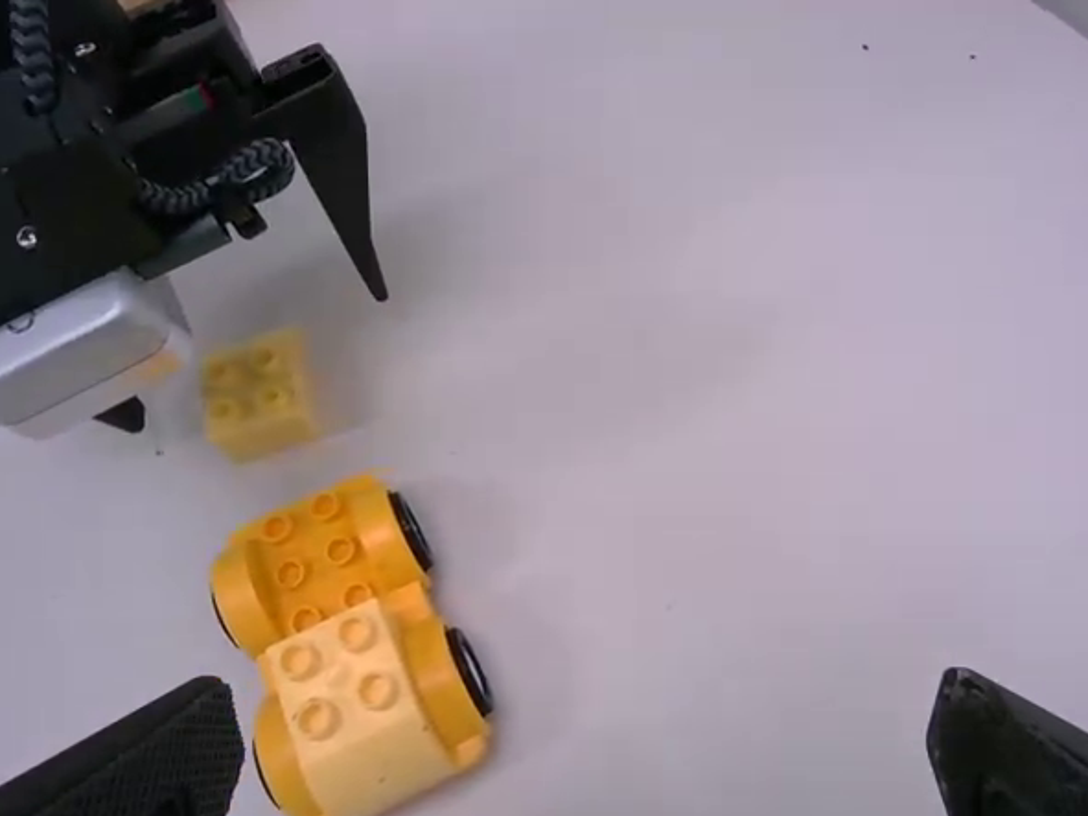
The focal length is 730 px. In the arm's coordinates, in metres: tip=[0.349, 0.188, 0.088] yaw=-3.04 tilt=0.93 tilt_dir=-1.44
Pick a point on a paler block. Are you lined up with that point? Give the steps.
Paler block: pixel (356, 708)
Where the gripper would land if lowered vertically: (601, 774)
Error right in the picture ≈ -0.060 m
Error up in the picture ≈ 0.013 m
Picture right, in the arm's axes = (cos(yaw), sin(yaw)) = (cos(-3.04), sin(-3.04)) = (-0.995, -0.101)
Picture up, in the arm's axes = (-sin(yaw), cos(yaw)) = (0.101, -0.995)
Move = error right × picture right + error up × picture up = -0.060 × (-0.995, -0.101) + 0.013 × (0.101, -0.995) = (0.061, -0.007) m
Target = tip + move = (0.349, 0.188) + (0.061, -0.007) = (0.410, 0.181) m
Distance to move = √(0.061² + (-0.007)²) = 0.061 m
Lined up (within 0.02 m)? 0.061 ≥ 0.02, so no
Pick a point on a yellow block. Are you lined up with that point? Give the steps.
Yellow block: pixel (264, 395)
Where the gripper would land if lowered vertically: (601, 774)
Error right in the picture ≈ -0.112 m
Error up in the picture ≈ 0.118 m
Picture right, in the arm's axes = (cos(yaw), sin(yaw)) = (cos(-3.04), sin(-3.04)) = (-0.995, -0.101)
Picture up, in the arm's axes = (-sin(yaw), cos(yaw)) = (0.101, -0.995)
Move = error right × picture right + error up × picture up = -0.112 × (-0.995, -0.101) + 0.118 × (0.101, -0.995) = (0.123, -0.106) m
Target = tip + move = (0.349, 0.188) + (0.123, -0.106) = (0.472, 0.082) m
Distance to move = √(0.123² + (-0.106)²) = 0.162 m
Lined up (within 0.02 m)? 0.162 ≥ 0.02, so no
